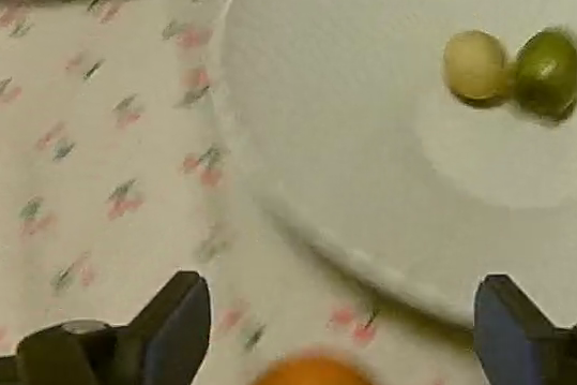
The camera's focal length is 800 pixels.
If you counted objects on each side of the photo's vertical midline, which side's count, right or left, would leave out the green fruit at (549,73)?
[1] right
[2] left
2
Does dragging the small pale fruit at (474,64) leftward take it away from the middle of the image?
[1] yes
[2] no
2
